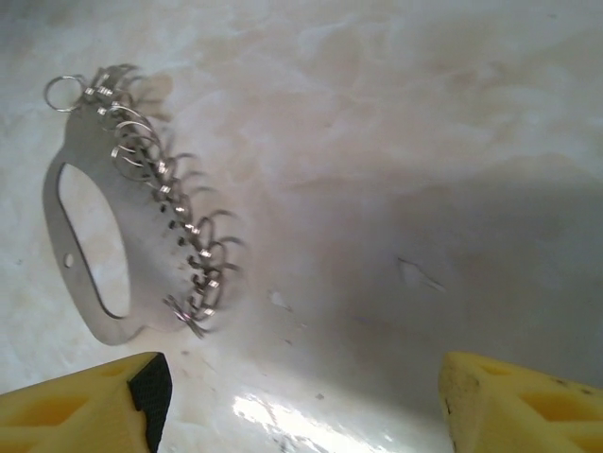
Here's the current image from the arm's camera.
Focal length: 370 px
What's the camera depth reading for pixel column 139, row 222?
Roughly 18.1 cm
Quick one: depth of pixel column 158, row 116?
Roughly 18.7 cm
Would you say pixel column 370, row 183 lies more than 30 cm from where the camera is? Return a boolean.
False
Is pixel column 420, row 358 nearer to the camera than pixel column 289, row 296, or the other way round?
Pixel column 420, row 358
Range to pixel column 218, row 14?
Roughly 17.9 cm
